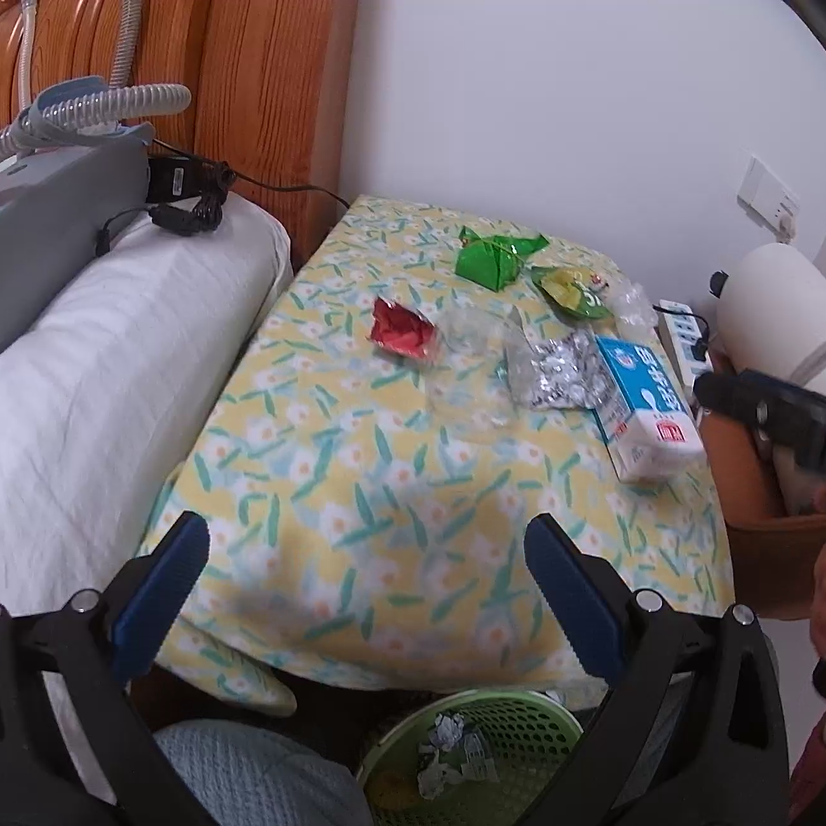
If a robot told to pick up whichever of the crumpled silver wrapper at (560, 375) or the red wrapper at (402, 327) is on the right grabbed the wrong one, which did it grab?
The red wrapper.
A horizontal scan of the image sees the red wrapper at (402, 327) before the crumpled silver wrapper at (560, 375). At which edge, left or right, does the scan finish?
Right.
